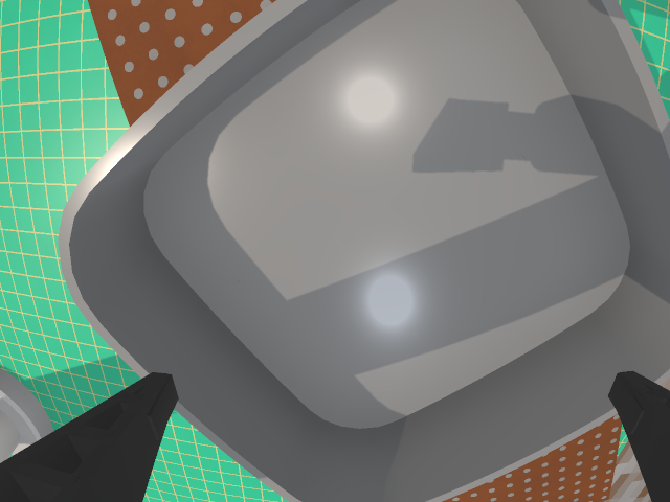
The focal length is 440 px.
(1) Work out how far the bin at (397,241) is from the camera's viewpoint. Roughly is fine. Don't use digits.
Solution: twenty centimetres
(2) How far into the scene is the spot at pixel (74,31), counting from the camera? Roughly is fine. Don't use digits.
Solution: seventeen centimetres
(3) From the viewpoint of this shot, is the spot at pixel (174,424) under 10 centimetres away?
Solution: nope
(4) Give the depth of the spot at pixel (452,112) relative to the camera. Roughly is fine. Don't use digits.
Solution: eighteen centimetres
